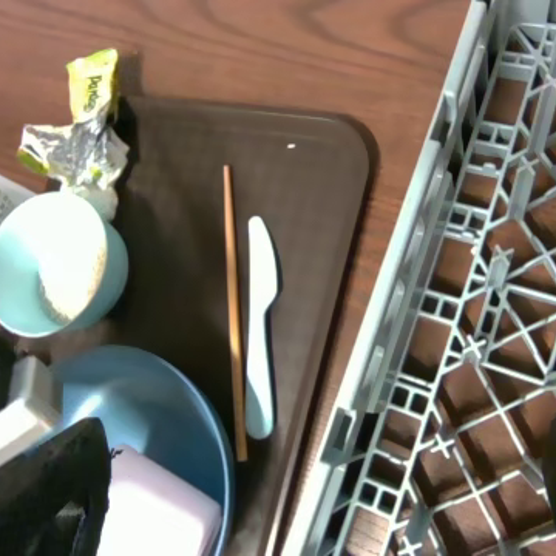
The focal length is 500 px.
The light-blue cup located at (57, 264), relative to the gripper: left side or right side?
left
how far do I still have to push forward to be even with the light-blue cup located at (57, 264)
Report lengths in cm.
33.8 centimeters
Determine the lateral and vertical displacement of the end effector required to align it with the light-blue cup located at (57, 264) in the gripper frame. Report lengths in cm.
left 24.7 centimeters, down 10.6 centimeters
